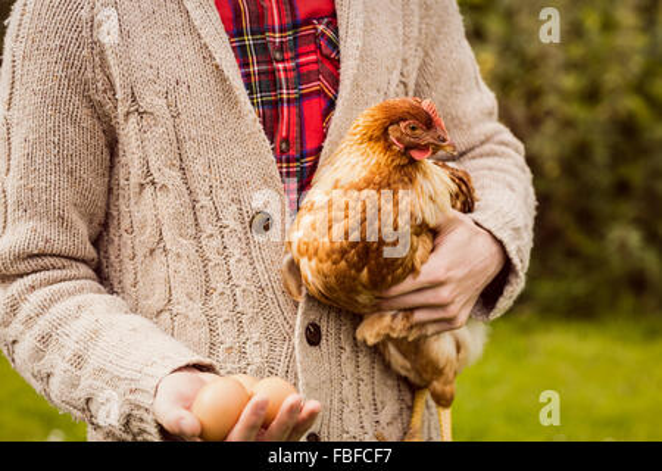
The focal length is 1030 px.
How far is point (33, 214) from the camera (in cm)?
97.8
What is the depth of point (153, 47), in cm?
100.8
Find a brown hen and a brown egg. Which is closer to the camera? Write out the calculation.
Brown hen: at (386, 240), depth: about 100.6 cm
Brown egg: at (219, 406), depth: about 86.5 cm
Comparison: 86.5 < 100.6
Answer: brown egg
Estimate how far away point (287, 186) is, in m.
1.06
